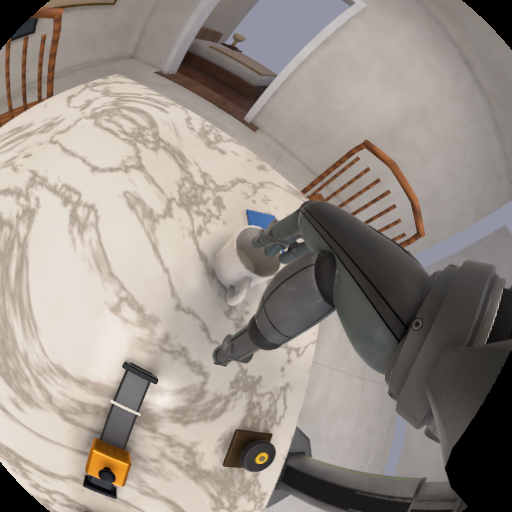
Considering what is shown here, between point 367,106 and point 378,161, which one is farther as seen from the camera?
point 378,161

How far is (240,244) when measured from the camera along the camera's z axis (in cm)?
34.2

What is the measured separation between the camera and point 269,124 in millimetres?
2223

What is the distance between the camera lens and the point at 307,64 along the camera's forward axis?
1.459m

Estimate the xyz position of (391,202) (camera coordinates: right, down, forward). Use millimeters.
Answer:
(2081, -822, 2472)

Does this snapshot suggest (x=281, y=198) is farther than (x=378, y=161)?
No

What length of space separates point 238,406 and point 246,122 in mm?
2765

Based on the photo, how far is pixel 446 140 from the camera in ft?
4.599

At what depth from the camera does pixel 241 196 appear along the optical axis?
1.401 ft

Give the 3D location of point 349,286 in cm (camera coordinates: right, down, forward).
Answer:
(3.6, 1.2, 6.9)

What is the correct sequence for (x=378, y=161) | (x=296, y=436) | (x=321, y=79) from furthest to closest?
(x=378, y=161)
(x=321, y=79)
(x=296, y=436)

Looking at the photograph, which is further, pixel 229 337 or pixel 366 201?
pixel 366 201

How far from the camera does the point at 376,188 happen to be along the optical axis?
241.4 cm

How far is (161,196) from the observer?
31.2 centimetres

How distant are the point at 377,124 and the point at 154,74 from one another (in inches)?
118.96

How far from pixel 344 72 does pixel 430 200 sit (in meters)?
2.218

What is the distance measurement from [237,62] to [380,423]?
5681 mm

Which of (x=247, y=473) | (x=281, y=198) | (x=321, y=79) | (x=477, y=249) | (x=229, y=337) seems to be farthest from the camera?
(x=477, y=249)

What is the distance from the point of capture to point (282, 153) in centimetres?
234.5

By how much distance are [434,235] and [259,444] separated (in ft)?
13.105

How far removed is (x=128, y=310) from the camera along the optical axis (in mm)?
218

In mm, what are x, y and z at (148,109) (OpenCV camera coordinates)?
(-286, -390, 370)

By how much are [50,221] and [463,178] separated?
12.568ft
